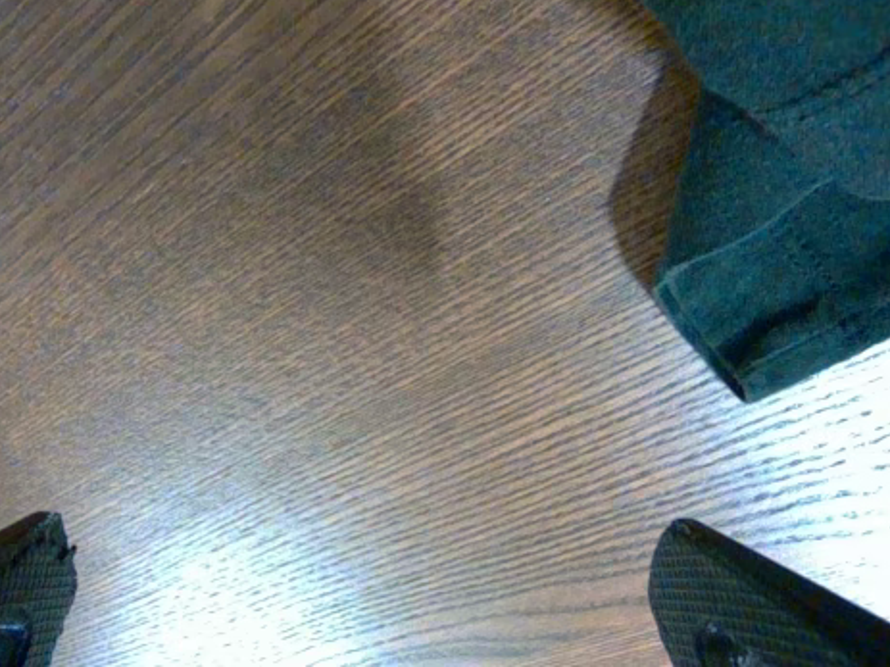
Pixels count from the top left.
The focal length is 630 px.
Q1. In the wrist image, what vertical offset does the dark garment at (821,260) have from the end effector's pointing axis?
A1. You need 0.031m up.

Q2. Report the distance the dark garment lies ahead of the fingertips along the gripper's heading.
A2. 0.046m forward.

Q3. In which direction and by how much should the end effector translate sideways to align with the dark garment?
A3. Just about 0.092m to the right.

